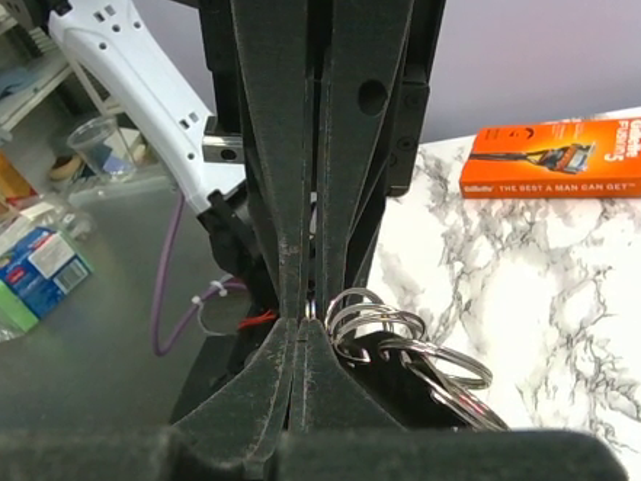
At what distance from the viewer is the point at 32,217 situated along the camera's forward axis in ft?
2.632

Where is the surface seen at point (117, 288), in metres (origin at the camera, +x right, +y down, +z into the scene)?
(-0.258, 0.061, 0.721)

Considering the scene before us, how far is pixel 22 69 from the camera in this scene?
2586mm

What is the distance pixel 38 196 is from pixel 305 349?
87.1 cm

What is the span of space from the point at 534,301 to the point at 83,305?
53.7 cm

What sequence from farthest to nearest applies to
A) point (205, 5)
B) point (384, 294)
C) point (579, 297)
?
point (384, 294) → point (579, 297) → point (205, 5)

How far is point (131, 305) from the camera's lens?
0.682 meters

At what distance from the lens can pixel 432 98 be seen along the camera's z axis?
0.721 meters

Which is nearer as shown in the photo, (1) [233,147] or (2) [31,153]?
(1) [233,147]

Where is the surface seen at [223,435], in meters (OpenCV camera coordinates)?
(-0.013, 0.026, 0.075)

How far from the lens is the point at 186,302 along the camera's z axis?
64.8cm

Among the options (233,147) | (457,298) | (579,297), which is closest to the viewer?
(233,147)

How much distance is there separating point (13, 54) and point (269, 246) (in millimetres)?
2952

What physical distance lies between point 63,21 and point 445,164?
0.428m

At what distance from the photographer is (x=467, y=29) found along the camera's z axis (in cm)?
65.5

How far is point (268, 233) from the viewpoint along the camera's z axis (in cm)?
19.7

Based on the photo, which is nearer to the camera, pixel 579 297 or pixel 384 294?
pixel 579 297

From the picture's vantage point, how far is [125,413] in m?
0.550

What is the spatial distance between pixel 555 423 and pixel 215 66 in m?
0.348

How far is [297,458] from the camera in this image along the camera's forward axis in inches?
1.28

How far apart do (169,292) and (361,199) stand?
0.545 meters

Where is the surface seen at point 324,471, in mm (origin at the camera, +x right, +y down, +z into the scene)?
(0, 13, 32)
